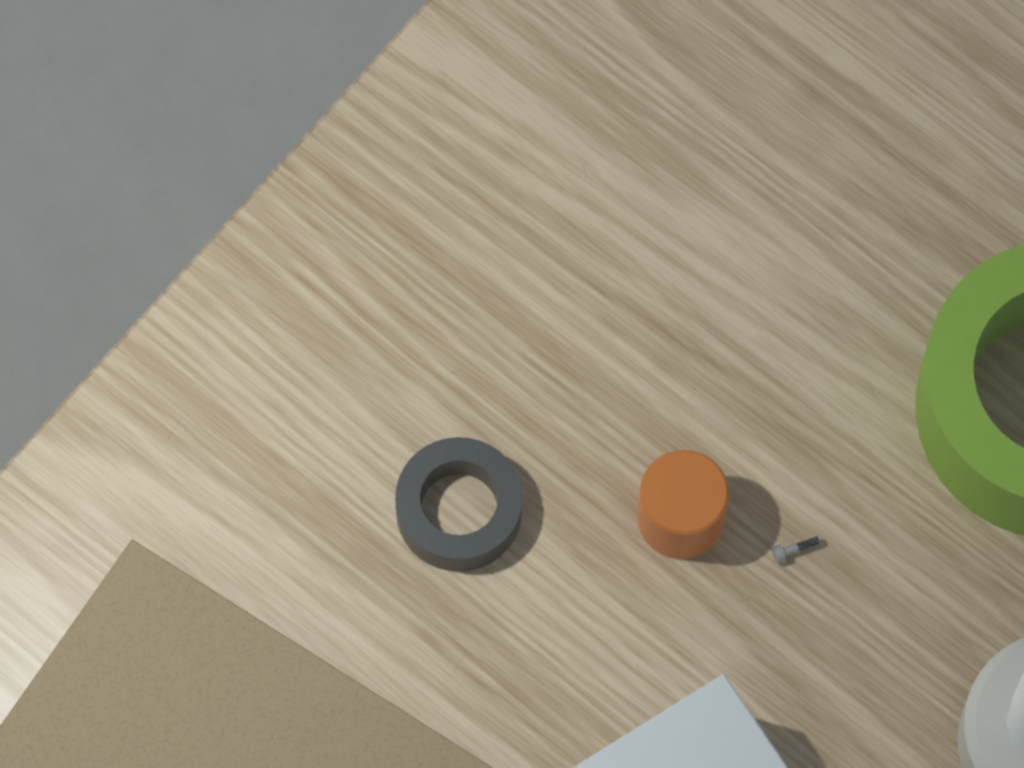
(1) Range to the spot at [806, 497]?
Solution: From the viewpoint of this photo, the spot at [806, 497] is 6.2 ft away.
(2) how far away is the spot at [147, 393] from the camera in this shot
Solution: Seen from the camera, the spot at [147, 393] lies at a depth of 6.2 ft.
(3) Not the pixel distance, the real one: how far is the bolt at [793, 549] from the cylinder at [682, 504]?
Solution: The actual distance between the bolt at [793, 549] and the cylinder at [682, 504] is close to 0.2 ft.
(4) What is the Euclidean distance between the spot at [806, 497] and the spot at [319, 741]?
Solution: Measured point to point, the spot at [806, 497] and the spot at [319, 741] are 0.8 ft apart.
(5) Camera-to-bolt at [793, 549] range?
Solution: The distance between the lens and the bolt at [793, 549] is 6.1 ft.
